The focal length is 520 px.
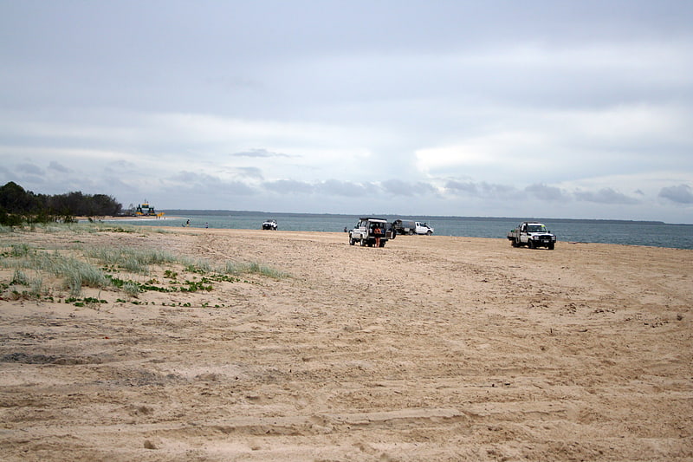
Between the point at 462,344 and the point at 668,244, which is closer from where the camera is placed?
the point at 462,344

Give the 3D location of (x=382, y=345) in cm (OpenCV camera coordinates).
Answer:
(54, 171, 784)

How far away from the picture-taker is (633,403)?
5684 mm

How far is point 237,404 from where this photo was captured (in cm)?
533

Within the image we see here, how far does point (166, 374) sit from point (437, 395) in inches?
122

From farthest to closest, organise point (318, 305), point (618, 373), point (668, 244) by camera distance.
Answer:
point (668, 244)
point (318, 305)
point (618, 373)

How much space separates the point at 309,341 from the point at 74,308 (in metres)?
3.82

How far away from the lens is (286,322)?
9.02 m

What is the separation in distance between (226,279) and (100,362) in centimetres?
641

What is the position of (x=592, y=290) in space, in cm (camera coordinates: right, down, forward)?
(702, 171, 1498)

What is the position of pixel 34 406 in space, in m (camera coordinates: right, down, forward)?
(-2.94, 1.66, 4.93)

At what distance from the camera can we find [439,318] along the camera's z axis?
1016cm

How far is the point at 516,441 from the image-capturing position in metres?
4.70

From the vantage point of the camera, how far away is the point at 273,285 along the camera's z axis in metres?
13.0

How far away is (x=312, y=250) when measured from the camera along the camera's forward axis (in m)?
28.1

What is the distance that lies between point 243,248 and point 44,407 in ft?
78.3

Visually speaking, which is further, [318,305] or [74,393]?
[318,305]

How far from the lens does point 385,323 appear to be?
9422mm

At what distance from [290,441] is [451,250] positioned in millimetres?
29871

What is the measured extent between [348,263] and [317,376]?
15.2m

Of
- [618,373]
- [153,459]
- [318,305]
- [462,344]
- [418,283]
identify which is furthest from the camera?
[418,283]

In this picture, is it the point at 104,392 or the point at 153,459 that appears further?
the point at 104,392

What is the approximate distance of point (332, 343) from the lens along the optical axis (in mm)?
7785
